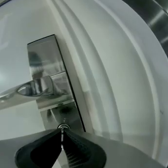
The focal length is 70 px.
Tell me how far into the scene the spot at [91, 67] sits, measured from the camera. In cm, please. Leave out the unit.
11.0
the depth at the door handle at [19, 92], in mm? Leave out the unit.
52
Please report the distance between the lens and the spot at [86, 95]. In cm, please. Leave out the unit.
12.0
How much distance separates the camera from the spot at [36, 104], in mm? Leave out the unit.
112
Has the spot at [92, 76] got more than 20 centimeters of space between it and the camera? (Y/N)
N
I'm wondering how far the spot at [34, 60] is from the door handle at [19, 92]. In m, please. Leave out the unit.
0.098
